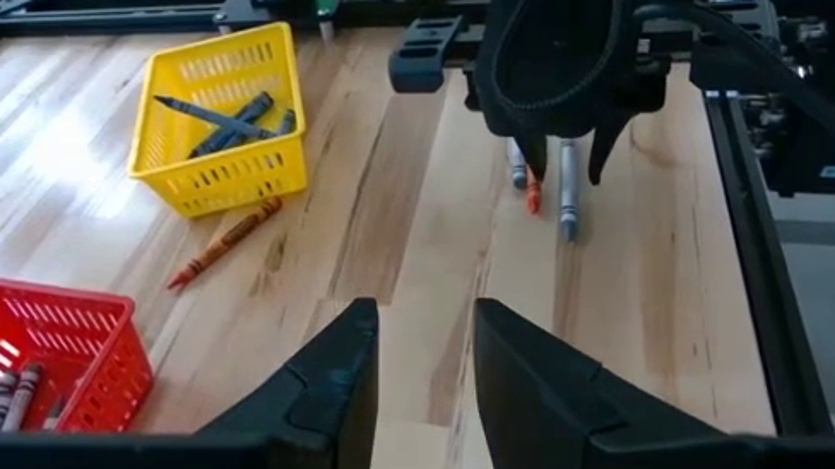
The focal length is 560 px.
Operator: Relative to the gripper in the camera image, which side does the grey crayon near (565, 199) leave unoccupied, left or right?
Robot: Left.
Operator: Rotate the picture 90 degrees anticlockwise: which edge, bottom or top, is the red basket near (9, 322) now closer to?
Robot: Bottom.
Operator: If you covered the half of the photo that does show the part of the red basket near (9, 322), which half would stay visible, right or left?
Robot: Right.
